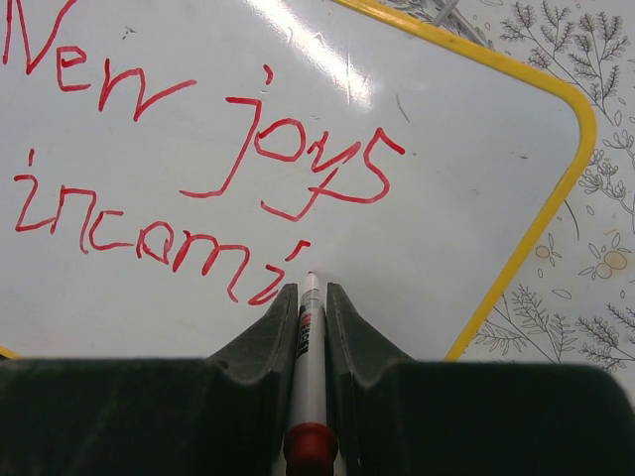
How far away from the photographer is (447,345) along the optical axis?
0.617ft

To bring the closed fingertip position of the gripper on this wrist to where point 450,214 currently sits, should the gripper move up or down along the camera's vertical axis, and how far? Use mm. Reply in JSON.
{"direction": "up", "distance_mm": 32}

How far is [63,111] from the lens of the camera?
0.654ft

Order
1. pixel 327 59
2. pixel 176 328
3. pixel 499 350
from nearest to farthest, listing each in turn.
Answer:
1. pixel 327 59
2. pixel 176 328
3. pixel 499 350

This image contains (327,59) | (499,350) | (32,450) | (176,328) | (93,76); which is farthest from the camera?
(499,350)

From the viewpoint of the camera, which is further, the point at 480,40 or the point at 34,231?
the point at 480,40

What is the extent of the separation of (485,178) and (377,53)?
7.2 cm

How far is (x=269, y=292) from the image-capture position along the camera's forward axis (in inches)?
7.95

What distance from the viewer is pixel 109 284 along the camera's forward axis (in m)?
0.220

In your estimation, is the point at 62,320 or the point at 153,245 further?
the point at 62,320

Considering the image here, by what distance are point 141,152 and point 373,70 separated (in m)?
0.121

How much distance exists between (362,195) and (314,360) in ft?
0.336

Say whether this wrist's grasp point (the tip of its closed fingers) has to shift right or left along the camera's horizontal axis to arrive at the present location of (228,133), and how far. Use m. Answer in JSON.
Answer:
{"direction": "left", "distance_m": 0.041}

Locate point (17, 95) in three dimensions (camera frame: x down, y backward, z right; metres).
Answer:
(-0.077, -0.202, -0.158)

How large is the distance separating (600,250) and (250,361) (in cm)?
26.4

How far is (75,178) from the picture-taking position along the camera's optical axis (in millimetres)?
208

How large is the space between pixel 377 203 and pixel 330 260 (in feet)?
0.117

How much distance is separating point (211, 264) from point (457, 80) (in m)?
0.146

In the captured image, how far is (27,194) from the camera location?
0.218m

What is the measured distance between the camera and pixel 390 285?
0.188 m

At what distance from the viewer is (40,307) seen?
0.237 meters

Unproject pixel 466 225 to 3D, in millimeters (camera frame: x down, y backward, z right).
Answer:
(-8, -175, 67)

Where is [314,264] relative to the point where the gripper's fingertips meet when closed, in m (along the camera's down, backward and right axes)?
(-0.008, -0.044, 0.000)

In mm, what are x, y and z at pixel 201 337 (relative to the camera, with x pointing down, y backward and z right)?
(53, -215, -64)

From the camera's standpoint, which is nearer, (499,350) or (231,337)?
(231,337)

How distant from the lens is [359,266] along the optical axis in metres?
0.189

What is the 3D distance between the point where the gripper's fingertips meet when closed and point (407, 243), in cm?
5.8
